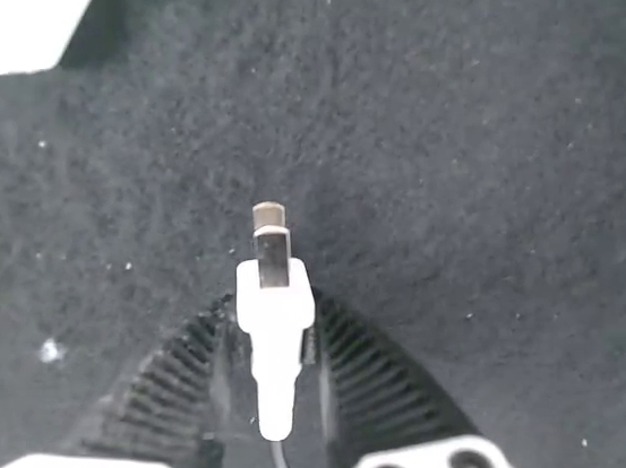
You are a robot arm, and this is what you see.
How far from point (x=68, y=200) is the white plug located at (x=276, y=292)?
about 2.2 inches
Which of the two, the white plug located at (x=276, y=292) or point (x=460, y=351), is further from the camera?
point (x=460, y=351)
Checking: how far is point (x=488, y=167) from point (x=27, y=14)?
about 4.0 inches
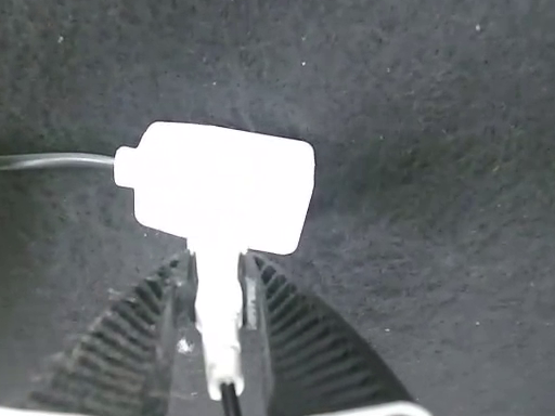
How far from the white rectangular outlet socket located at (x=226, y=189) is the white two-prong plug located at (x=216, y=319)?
about 1.4 inches
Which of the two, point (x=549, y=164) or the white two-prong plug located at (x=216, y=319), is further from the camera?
point (x=549, y=164)
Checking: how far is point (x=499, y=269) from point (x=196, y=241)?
about 4.0 inches
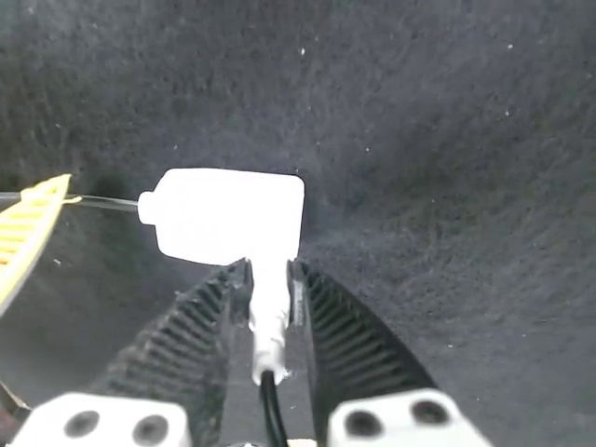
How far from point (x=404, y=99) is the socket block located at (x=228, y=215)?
about 2.6 inches
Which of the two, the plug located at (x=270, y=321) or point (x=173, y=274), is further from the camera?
point (x=173, y=274)
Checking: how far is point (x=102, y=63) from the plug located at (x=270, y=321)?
about 3.5 inches
